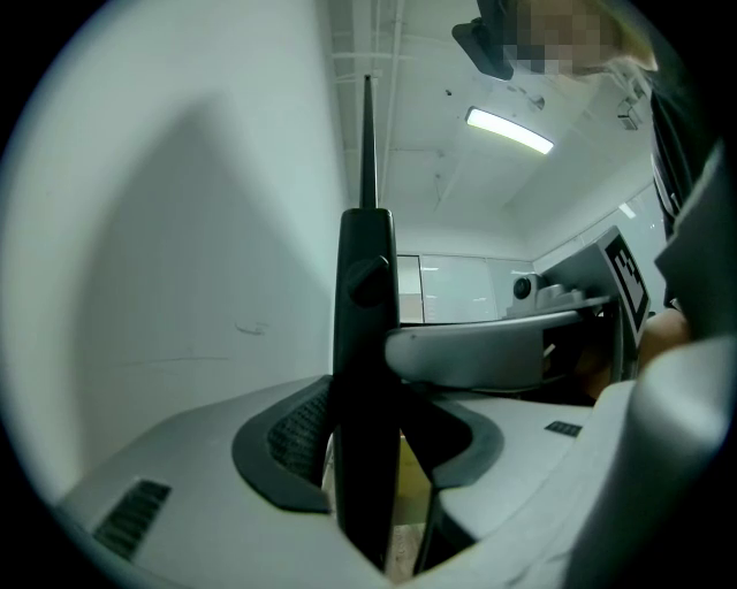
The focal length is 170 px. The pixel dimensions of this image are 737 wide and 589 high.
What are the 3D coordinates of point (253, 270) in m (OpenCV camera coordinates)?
(-0.280, -0.054, 0.374)

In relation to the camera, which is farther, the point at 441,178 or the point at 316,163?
the point at 441,178

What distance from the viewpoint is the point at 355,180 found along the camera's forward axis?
2084 millimetres

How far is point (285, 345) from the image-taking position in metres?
0.517

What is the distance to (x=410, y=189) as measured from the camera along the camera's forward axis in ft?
7.533

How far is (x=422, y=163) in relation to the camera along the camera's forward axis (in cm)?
187.7

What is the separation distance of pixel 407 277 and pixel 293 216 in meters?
1.844

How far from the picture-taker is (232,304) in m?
0.297

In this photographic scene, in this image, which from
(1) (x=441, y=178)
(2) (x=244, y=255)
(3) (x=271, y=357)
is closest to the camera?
(2) (x=244, y=255)

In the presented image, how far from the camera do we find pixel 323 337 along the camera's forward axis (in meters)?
0.987

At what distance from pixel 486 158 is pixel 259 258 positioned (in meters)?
2.731

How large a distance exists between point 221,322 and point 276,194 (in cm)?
40.6

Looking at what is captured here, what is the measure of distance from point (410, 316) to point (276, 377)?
1886mm

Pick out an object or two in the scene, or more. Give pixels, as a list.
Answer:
- black frame post (366, 346)

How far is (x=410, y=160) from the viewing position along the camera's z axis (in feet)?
6.027

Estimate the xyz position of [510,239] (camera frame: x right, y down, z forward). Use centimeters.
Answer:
(232.4, -87.9, 233.9)

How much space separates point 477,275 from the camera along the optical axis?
7.245 feet
